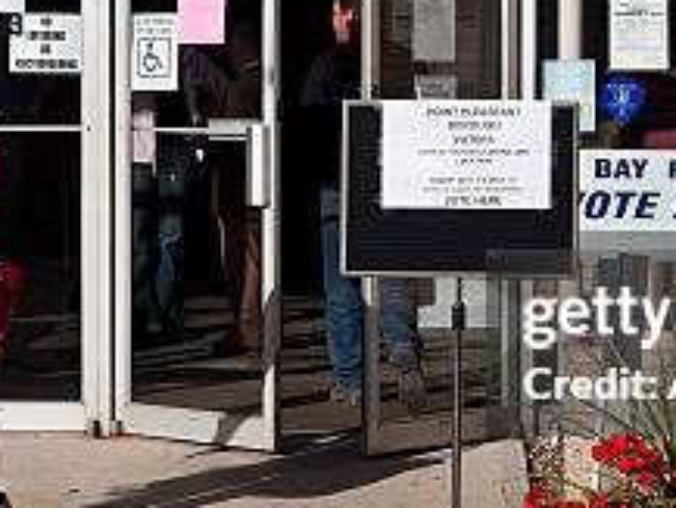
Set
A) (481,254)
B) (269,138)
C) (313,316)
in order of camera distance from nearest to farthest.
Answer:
(481,254) < (269,138) < (313,316)

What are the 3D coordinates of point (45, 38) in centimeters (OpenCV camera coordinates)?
(-119, -87, 1086)

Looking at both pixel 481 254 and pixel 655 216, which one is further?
pixel 655 216

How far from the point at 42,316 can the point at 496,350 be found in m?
1.88

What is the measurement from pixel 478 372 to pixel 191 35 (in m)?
1.84

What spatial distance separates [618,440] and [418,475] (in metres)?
2.94

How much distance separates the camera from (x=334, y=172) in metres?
11.4

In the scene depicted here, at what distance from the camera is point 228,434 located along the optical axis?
10688mm

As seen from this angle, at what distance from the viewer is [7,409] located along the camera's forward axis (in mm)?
11021

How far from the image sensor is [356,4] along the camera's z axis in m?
11.7

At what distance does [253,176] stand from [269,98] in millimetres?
311

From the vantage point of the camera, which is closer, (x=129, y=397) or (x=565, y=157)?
(x=565, y=157)

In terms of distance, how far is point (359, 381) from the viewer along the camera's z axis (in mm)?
11139

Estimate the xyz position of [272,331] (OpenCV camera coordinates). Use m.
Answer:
(-0.25, 0.30, 10.42)

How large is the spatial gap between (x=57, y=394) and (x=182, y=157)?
3.76 feet

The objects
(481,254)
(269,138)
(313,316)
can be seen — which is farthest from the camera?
(313,316)

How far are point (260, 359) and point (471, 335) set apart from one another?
101 cm

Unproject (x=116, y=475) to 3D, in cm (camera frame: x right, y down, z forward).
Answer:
(-84, 84, 1021)

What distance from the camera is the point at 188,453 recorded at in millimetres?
10634

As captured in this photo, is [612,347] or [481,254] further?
[612,347]

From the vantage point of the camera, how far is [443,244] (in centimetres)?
802

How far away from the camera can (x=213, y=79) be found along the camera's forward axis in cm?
1066

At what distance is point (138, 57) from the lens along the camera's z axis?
10.7m
